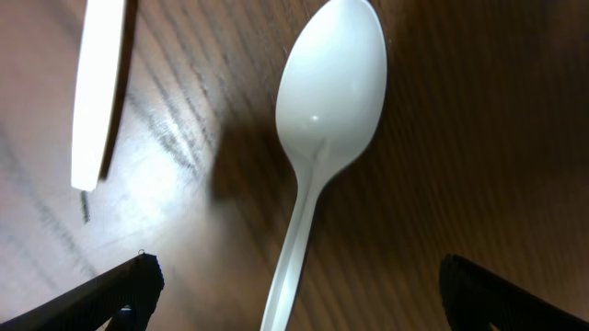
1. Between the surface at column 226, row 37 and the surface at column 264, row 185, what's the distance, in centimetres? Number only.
5.6
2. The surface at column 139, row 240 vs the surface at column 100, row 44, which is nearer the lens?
surface at column 100, row 44
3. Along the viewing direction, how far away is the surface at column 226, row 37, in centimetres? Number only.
10.1
